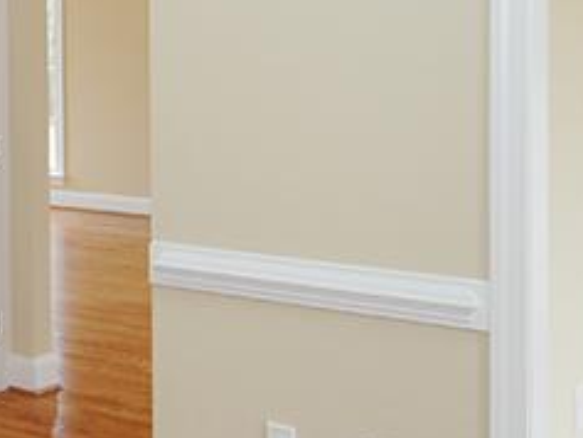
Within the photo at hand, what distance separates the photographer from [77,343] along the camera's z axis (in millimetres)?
6465

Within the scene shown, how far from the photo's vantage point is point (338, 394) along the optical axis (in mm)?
3622

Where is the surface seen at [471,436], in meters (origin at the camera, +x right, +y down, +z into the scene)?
(0.42, 0.53, 3.47)

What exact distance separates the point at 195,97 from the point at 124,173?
299 inches

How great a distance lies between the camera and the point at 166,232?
12.6 ft

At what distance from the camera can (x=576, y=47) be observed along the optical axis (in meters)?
4.11

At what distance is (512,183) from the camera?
10.9ft

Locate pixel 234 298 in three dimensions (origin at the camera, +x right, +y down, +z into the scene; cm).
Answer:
(-16, 22, 375)

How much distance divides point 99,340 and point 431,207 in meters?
3.39

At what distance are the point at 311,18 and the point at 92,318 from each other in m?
3.83

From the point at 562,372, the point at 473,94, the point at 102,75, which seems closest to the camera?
the point at 473,94

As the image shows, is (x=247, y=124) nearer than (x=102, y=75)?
Yes

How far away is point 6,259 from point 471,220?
256cm

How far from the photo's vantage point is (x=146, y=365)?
6.08 m

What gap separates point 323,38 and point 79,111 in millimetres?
8155

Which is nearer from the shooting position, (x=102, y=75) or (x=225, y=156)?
(x=225, y=156)

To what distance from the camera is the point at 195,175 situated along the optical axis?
12.4 feet

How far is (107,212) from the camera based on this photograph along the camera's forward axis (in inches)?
445

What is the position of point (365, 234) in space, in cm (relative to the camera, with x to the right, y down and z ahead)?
(18, 4, 354)

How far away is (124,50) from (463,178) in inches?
317

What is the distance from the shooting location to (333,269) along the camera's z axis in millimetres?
3577

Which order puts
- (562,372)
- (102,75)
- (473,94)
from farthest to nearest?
(102,75), (562,372), (473,94)
